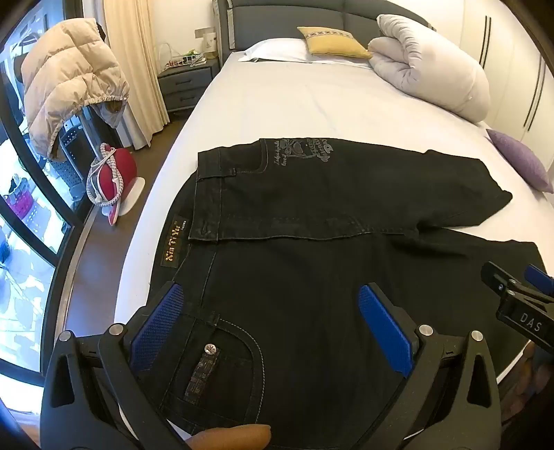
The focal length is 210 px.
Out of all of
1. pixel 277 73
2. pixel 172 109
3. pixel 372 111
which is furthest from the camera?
pixel 172 109

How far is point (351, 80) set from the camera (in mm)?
774

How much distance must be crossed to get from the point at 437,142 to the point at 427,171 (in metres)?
0.24

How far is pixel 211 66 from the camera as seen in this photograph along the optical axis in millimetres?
1350

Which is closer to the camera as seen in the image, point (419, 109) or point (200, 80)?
point (419, 109)

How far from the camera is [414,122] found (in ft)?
1.70

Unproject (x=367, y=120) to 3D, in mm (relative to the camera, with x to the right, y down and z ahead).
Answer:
(254, -282, 479)

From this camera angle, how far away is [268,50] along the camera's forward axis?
3.786 feet

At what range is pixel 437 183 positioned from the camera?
1.027 ft

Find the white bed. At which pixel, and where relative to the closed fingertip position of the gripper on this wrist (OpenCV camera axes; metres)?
(311,103), offset (0.115, -0.389, 0.409)

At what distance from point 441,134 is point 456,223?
462 mm

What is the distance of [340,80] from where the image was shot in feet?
2.51

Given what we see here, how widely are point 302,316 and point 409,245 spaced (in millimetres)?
169

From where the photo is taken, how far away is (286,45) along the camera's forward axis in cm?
115.5

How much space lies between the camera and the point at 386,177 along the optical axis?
0.31 meters

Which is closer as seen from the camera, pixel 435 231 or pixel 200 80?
pixel 435 231

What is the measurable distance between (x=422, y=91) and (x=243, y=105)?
1000 millimetres

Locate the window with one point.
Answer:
(20, 193)

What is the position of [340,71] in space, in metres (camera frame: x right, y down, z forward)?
(0.370, -0.834, 0.895)
